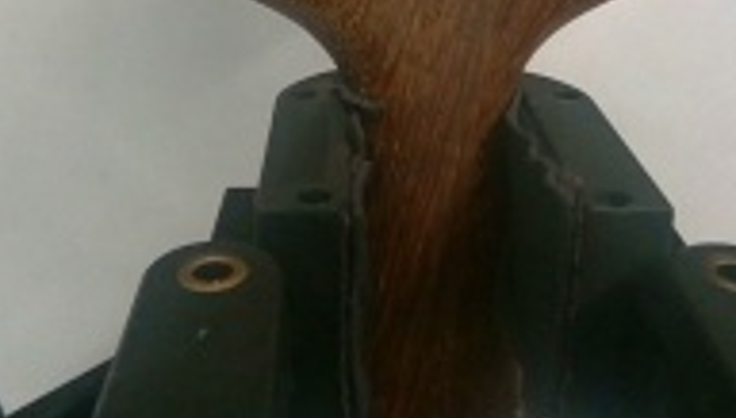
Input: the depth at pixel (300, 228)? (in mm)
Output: 74
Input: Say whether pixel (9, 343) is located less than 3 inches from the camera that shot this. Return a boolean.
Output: False
